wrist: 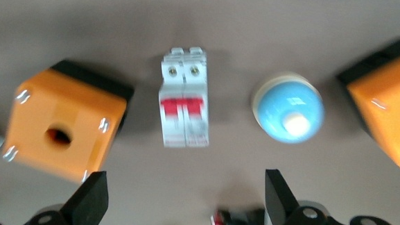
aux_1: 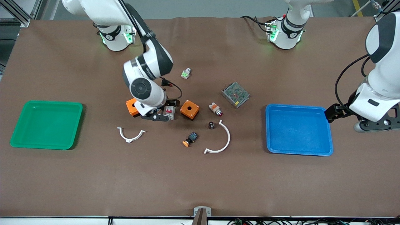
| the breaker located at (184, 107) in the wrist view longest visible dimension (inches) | 3.5 |
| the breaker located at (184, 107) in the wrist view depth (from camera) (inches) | 7.8 |
